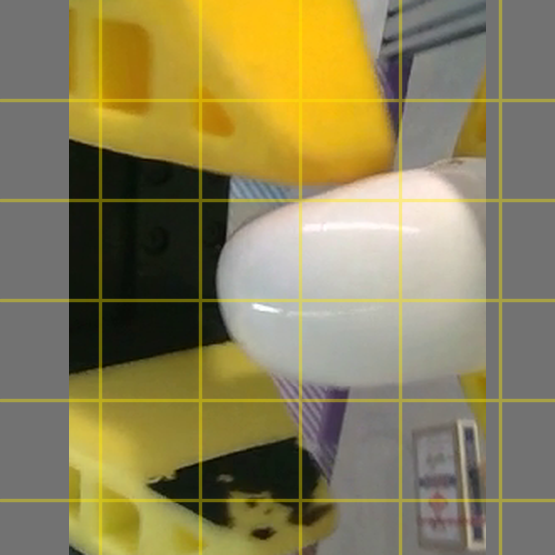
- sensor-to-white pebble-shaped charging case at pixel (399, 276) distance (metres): 0.06
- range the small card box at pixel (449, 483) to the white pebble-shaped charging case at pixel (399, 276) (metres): 0.47
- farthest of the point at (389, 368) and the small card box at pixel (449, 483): small card box at pixel (449, 483)
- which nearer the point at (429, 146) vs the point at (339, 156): point at (339, 156)
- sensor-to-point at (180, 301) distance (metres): 0.15
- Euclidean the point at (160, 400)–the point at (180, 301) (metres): 0.04
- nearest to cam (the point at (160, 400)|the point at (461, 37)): point at (160, 400)
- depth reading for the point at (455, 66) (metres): 0.58
